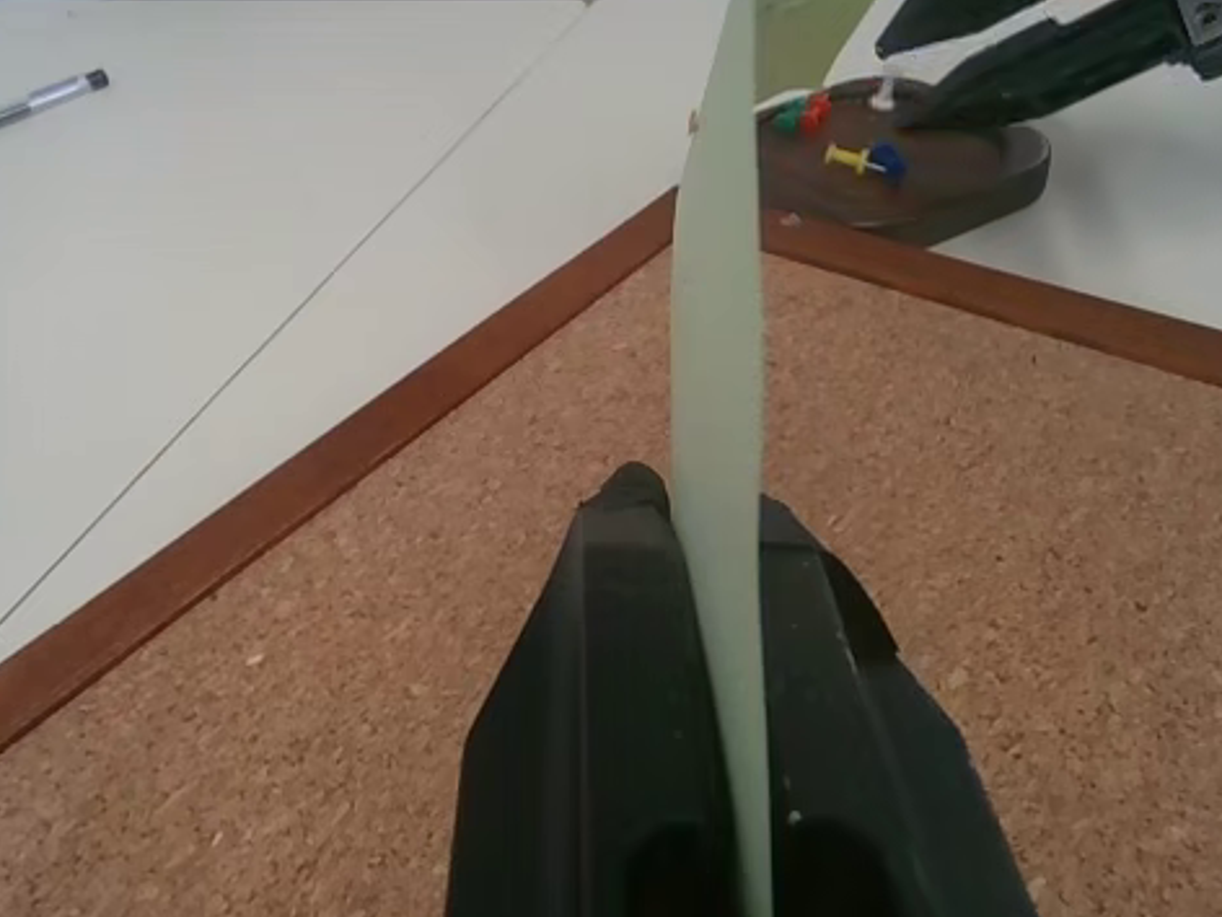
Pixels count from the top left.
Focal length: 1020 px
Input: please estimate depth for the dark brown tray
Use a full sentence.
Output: By my estimate, the dark brown tray is 284mm from the camera.
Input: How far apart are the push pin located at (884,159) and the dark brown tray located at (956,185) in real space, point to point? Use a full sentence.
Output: A straight line from the push pin located at (884,159) to the dark brown tray located at (956,185) would be 25mm long.
